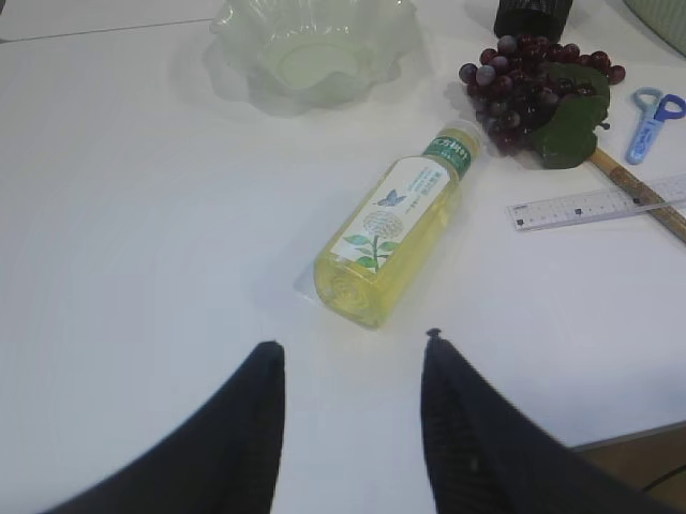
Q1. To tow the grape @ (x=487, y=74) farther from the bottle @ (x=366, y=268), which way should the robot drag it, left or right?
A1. right

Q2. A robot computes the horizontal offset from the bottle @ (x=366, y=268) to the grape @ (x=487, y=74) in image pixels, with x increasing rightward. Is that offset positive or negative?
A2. positive

